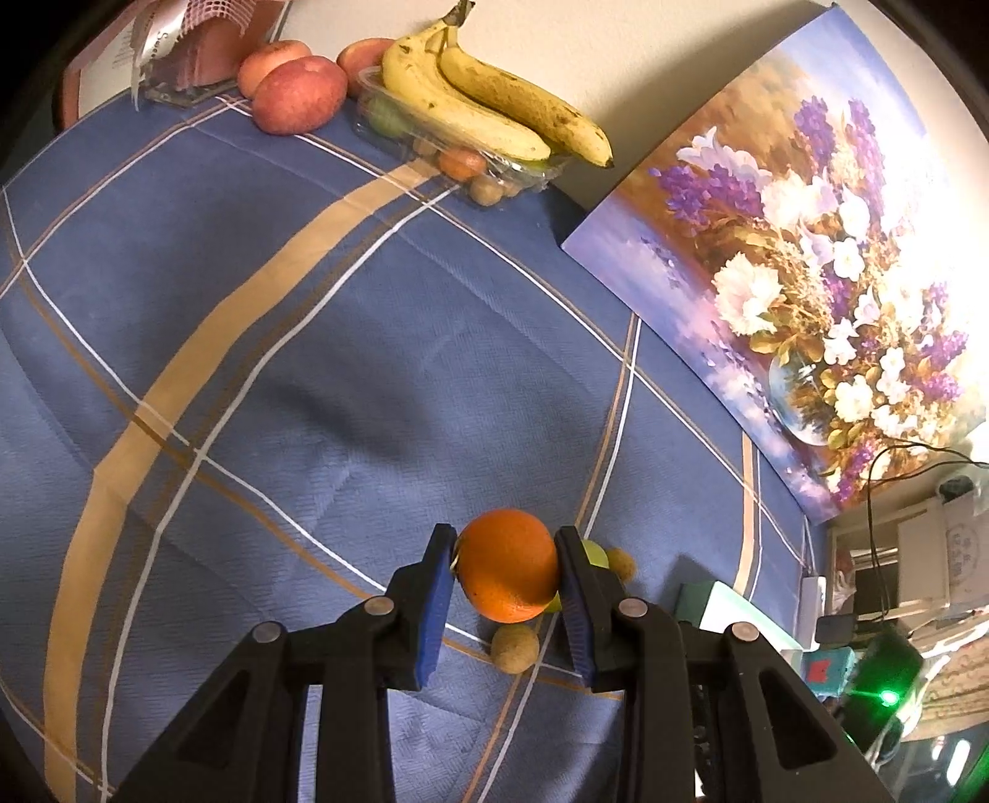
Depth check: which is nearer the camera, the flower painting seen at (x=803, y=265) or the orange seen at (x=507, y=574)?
The orange is nearer.
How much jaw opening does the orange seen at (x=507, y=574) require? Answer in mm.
I'd estimate 30 millimeters.
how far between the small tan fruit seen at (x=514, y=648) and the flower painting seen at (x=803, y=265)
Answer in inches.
Close to 14.5 inches.
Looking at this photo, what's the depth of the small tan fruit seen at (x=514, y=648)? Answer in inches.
The camera is 6.3 inches from the small tan fruit seen at (x=514, y=648).
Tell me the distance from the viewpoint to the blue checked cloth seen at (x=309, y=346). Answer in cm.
I'd estimate 17.1 centimeters.
